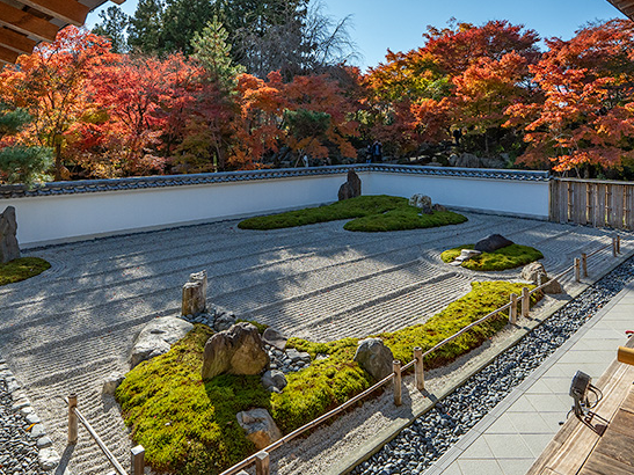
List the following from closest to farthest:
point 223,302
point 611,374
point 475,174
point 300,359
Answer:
point 611,374
point 300,359
point 223,302
point 475,174

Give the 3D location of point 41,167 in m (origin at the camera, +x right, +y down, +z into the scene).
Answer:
(-6.54, -1.67, 11.28)

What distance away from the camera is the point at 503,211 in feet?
51.2

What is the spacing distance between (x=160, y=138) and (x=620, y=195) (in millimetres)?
14574

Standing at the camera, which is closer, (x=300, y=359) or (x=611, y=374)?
(x=611, y=374)

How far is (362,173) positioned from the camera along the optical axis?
779 inches

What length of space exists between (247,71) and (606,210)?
15.5 m

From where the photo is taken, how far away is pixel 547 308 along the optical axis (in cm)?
718

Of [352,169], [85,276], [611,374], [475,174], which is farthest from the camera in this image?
[352,169]

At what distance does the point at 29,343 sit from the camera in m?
6.26

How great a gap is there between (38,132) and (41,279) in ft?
17.9

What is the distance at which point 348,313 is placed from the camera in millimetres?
7123

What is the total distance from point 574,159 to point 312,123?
8.76 meters

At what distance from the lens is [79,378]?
5335 millimetres

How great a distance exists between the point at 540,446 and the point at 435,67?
18488 mm

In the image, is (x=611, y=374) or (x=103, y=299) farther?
(x=103, y=299)

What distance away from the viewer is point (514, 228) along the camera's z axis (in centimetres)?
1338

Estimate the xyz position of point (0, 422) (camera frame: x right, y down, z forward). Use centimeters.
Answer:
(-301, 176, 451)

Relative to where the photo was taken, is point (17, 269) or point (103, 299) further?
point (17, 269)

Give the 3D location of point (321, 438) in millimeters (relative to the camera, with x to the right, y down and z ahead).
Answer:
(49, 1858, 4229)

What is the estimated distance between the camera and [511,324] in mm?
6614

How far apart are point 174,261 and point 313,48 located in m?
15.3

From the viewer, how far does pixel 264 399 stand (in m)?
4.50
